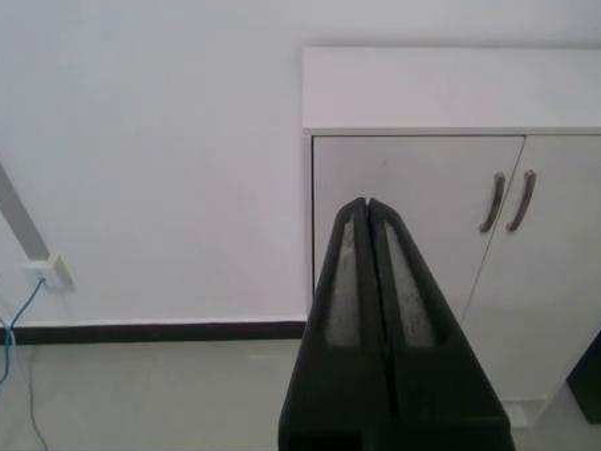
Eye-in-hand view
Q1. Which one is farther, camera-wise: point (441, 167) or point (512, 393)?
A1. Point (512, 393)

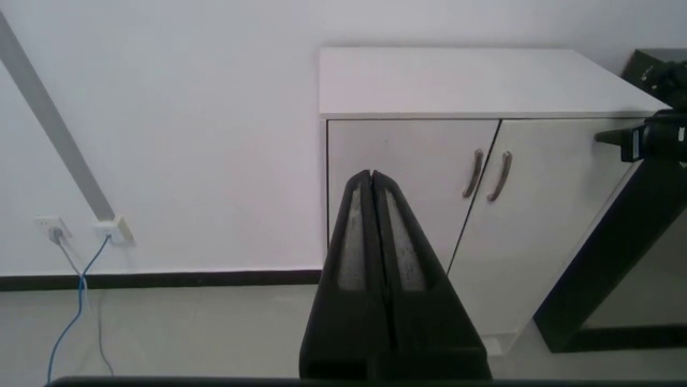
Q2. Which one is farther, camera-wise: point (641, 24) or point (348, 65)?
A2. Point (641, 24)

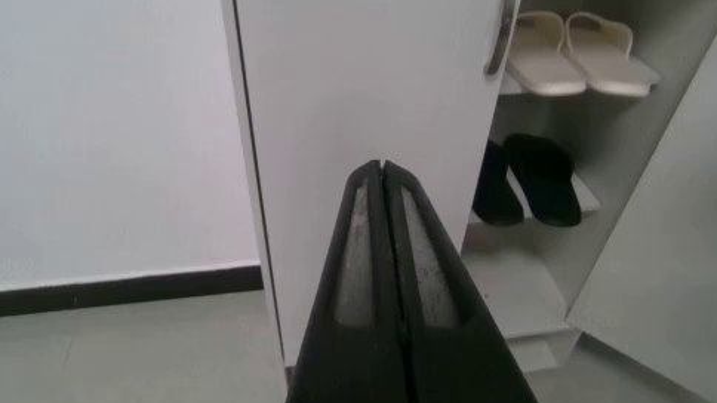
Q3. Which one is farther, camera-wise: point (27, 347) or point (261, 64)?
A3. Point (27, 347)

